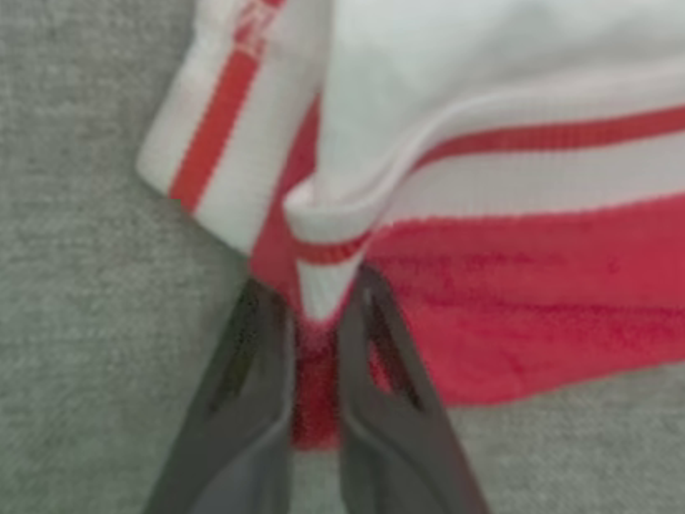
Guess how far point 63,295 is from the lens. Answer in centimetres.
10.1 centimeters
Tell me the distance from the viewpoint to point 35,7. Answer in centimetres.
9.0 centimeters
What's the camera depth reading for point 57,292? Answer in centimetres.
10.1 centimeters
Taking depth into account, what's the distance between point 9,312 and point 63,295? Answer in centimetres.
0.7 centimeters
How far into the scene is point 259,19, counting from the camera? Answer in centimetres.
9.5 centimeters
